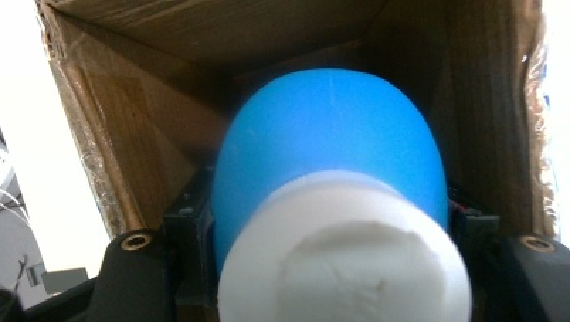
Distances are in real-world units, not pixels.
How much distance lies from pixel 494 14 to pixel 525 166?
0.033m

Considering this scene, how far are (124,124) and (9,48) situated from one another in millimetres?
275

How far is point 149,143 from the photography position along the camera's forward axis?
3.62 inches

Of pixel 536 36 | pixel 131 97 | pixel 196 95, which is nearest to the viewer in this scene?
pixel 536 36

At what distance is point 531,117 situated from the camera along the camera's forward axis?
0.062 m

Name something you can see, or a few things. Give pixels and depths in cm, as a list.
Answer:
- open cardboard box (141, 134): 8.9 cm

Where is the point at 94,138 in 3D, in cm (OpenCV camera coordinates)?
(-4.4, -0.5, 7.1)

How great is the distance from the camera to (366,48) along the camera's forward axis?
7.81 inches

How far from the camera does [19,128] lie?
0.271 metres

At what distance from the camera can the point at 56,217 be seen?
281 mm

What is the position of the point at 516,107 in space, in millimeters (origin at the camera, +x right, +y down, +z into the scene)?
(49, -11, 64)

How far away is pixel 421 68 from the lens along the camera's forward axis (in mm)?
112

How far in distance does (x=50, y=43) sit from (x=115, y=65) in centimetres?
1.8

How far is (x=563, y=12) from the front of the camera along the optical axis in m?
0.204

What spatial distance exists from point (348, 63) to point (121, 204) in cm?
18.2

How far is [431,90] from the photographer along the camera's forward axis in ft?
0.346

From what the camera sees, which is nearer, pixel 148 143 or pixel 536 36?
pixel 536 36

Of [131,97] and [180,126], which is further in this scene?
[180,126]
